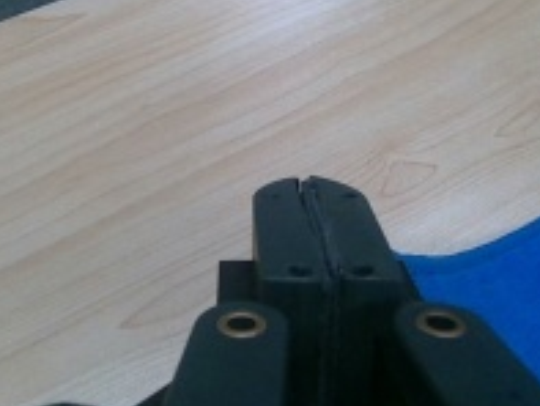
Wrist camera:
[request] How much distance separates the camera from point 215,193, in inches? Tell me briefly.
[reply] From where the picture was taken, point 215,193 is about 10.3 in away.
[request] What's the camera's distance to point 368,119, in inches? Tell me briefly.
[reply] Point 368,119 has a depth from the camera of 11.4 in.
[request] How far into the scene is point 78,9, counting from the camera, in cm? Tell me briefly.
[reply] The distance from the camera to point 78,9 is 31.2 cm.
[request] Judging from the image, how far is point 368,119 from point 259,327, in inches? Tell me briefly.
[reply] Going straight from point 368,119 to point 259,327 covers 9.0 in.
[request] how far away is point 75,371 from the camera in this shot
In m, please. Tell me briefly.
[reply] The distance from the camera to point 75,371 is 0.218 m.
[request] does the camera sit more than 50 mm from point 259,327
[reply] yes
